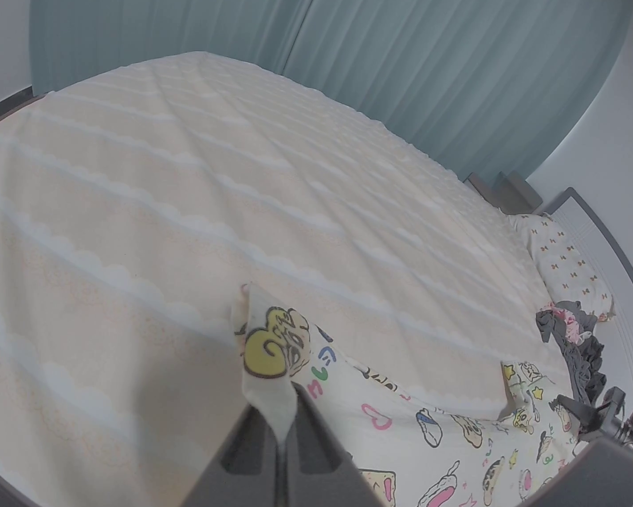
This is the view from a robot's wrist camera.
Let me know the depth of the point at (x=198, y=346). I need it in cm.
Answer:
12.3 centimetres
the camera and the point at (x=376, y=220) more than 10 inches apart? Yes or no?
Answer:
yes
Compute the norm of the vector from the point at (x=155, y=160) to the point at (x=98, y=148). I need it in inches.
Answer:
3.0 inches
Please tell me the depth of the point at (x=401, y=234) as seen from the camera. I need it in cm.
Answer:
33.8 centimetres
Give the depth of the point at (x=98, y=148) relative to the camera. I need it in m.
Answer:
0.172 metres
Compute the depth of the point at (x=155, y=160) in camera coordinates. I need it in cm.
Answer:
19.9 centimetres
